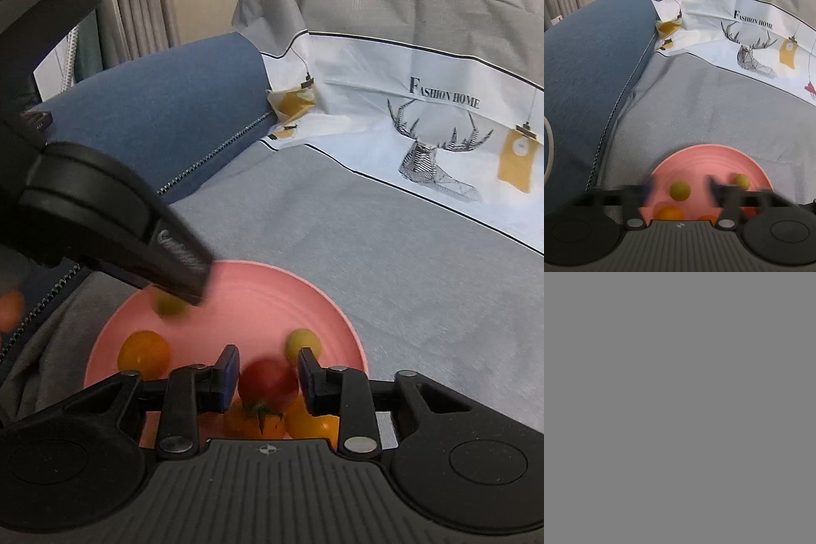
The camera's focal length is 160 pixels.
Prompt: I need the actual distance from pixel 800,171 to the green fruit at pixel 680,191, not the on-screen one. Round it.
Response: 24 centimetres.

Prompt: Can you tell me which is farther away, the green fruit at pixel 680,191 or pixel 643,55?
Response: Pixel 643,55.

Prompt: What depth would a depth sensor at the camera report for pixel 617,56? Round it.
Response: 20 centimetres.

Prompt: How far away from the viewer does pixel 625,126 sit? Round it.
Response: 23 centimetres.

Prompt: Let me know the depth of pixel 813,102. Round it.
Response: 33 centimetres.

